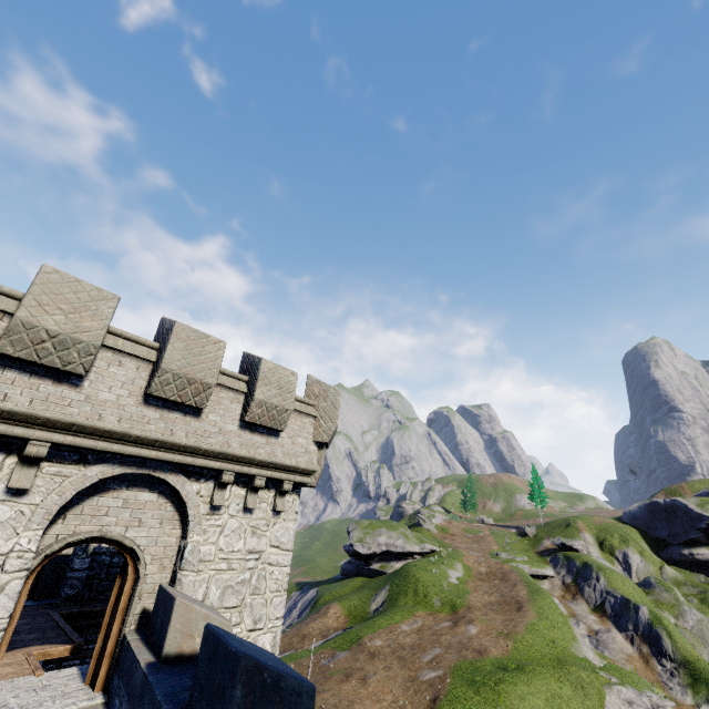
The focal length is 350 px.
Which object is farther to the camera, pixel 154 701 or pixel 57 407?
pixel 57 407

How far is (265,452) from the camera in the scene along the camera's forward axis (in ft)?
33.1

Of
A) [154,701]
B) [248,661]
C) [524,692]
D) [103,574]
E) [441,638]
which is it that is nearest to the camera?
[248,661]

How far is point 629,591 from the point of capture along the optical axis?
40625 mm

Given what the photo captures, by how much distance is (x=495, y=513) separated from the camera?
78.6 m

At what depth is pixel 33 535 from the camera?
651 cm

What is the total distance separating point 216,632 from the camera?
505 cm

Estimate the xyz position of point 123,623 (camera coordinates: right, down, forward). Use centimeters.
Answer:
(-490, 570, 752)

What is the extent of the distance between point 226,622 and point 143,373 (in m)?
5.47

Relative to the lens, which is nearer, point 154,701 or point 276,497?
point 154,701

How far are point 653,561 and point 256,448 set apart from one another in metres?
65.2

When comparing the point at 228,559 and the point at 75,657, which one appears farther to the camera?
the point at 75,657

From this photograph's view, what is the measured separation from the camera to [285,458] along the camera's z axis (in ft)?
34.7

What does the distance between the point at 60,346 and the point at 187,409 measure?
2.90 metres

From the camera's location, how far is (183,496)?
8586mm

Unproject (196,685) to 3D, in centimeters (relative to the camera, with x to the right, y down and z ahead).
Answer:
(-220, 462, 495)

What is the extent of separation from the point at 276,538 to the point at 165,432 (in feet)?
15.3

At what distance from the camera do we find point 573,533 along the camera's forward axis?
56094mm

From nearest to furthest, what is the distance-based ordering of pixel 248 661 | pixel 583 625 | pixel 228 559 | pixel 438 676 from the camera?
1. pixel 248 661
2. pixel 228 559
3. pixel 438 676
4. pixel 583 625

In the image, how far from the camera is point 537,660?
90.5 ft

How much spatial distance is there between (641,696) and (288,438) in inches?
1229

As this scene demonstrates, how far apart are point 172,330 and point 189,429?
7.94ft

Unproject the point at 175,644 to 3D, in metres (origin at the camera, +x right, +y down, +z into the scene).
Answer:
(-3.22, 5.21, 6.38)
